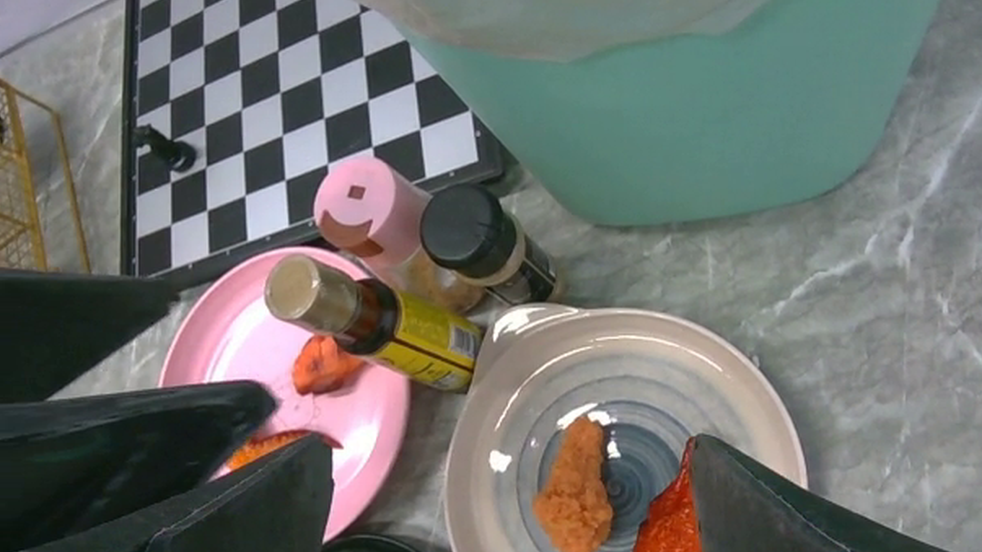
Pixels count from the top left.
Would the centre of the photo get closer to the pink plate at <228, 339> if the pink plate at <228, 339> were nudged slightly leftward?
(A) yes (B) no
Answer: (B) no
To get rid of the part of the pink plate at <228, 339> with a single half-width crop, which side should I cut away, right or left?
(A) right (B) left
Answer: (B) left
